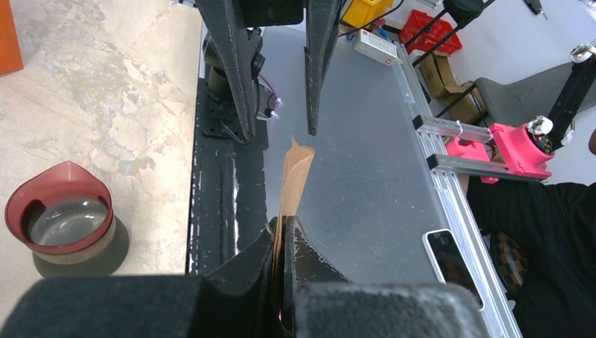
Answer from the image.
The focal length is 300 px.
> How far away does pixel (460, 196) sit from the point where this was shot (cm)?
68
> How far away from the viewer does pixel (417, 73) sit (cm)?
254
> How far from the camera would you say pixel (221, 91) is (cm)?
50
